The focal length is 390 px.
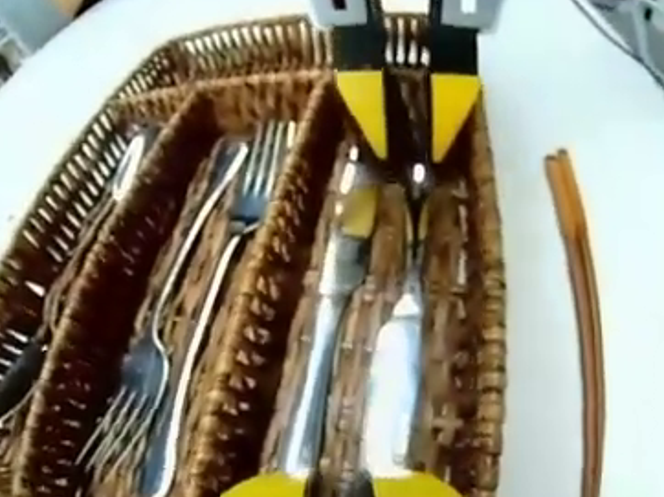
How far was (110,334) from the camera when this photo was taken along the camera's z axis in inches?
6.38

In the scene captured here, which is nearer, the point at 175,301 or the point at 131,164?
the point at 175,301

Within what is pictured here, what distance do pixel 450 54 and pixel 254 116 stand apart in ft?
0.42

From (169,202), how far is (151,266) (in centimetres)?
3.8

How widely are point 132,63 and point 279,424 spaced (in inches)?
17.78

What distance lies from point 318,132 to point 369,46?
6.1 centimetres

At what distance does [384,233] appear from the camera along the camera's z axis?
0.19 metres

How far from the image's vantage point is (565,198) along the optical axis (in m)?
0.19

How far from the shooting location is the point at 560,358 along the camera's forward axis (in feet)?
0.48

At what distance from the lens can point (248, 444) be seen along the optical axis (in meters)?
0.13

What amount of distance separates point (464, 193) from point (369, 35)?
0.313ft

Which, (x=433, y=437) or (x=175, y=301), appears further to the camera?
(x=175, y=301)

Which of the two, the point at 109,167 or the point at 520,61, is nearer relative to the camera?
the point at 109,167

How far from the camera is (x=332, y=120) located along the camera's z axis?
0.21 metres

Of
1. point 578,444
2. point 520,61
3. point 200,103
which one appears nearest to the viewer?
point 578,444

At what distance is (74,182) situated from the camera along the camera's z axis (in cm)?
21.4

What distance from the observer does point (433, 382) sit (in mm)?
143

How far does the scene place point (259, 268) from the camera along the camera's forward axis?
0.14 m

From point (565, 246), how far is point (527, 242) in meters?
0.02

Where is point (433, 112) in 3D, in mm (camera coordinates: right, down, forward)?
(44, -60, 160)

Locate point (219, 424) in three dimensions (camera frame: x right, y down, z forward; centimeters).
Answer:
(-3.6, 5.4, 10.9)

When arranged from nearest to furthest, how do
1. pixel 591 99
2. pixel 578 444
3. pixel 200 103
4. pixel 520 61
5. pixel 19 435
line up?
pixel 578 444 → pixel 19 435 → pixel 200 103 → pixel 591 99 → pixel 520 61

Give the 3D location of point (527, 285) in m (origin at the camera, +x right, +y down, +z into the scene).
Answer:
(0.093, 0.015, 0.168)
